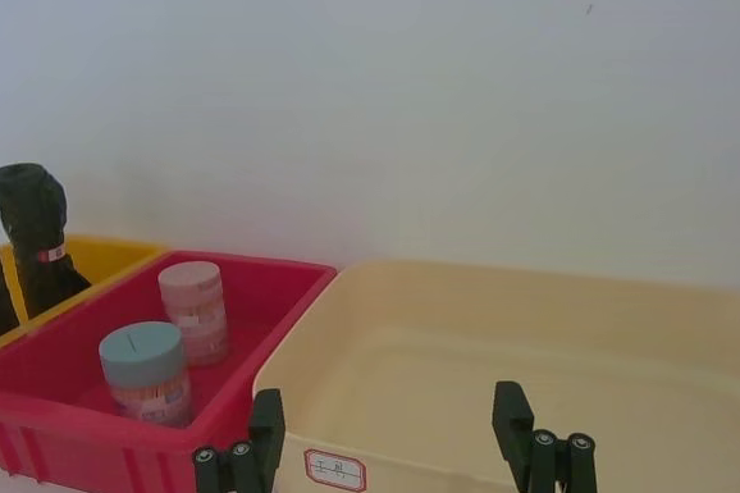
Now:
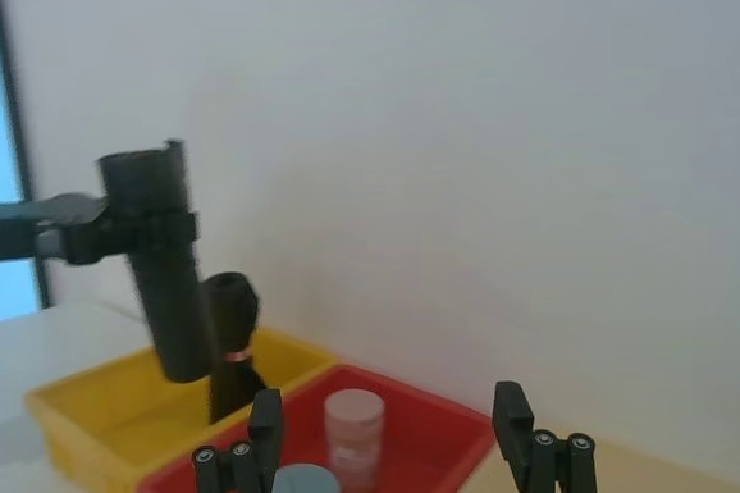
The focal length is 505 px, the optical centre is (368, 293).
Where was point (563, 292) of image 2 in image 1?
[371, 131]
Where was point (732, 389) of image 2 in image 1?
[516, 191]
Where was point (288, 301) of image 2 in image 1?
[102, 200]
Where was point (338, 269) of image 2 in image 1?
[150, 152]
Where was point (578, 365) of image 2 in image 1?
[394, 200]
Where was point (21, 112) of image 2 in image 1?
out of view
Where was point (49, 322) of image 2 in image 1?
out of view
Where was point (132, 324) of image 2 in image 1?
out of view
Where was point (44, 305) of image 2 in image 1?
out of view
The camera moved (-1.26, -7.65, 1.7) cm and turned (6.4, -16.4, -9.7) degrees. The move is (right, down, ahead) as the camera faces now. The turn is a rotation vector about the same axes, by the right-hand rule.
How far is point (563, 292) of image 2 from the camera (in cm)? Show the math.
Same point in image 1: (371, 131)
Lens distortion: small
Corrected for the turn = (371, 131) rotated by (-6.4, 16.4, 9.7) degrees = (541, 200)
Shift in y = 200 - 292 = -92 px
Pixels from centre = 200 - 293 = -93 px
Depth = (focal length · move down - pixels from centre · move ahead) / shift = (505 · (-7.65) - (-93) · 1.7) / (-92) = (-3863.25 - (-158.1)) / (-92) = -3705.15 / (-92) = 40.3 cm
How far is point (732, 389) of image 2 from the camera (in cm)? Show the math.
Same point in image 1: (516, 191)
Lens distortion: small
Corrected for the turn = (516, 191) rotated by (-6.4, 16.4, 9.7) degrees = (701, 281)
Shift in y = 281 - 389 = -108 px
Pixels from centre = 281 - 293 = -12 px
Depth = (focal length · move down - pixels from centre · move ahead) / shift = (505 · (-7.65) - (-12) · 1.7) / (-108) = (-3863.25 - (-20.4)) / (-108) = -3842.85 / (-108) = 35.6 cm
